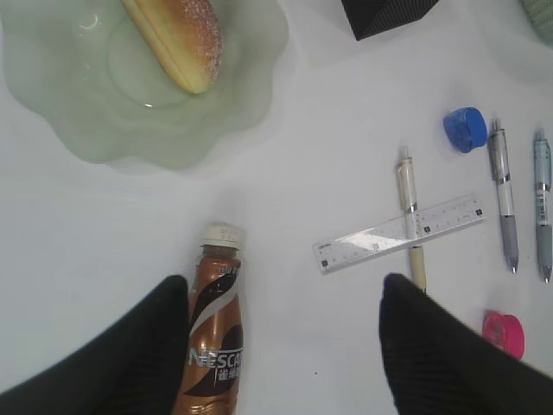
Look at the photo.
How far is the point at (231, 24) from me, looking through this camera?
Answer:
0.381 m
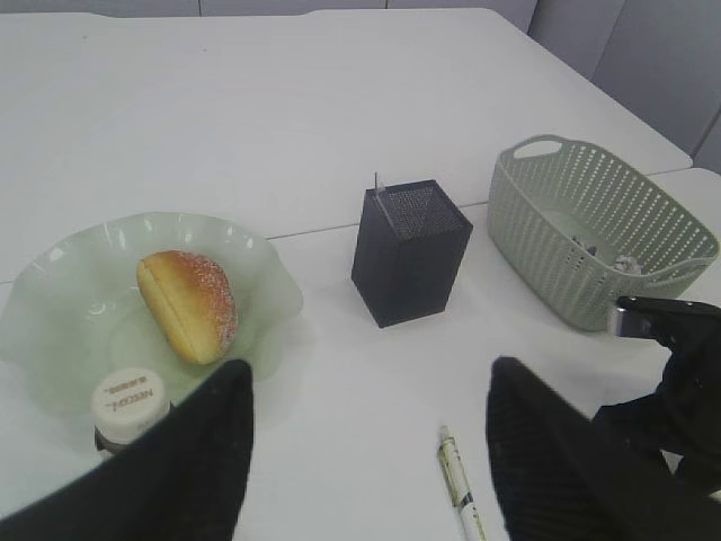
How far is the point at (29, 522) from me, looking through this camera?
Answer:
0.064 m
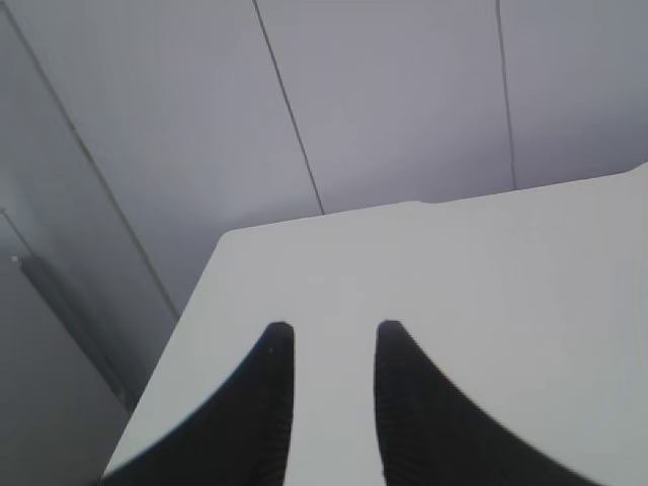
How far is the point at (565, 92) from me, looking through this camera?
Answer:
0.916 m
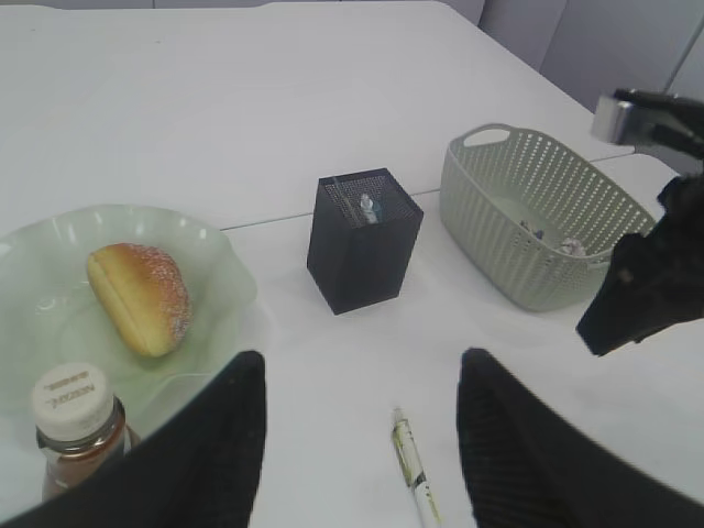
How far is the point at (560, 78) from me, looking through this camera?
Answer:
1.235 m
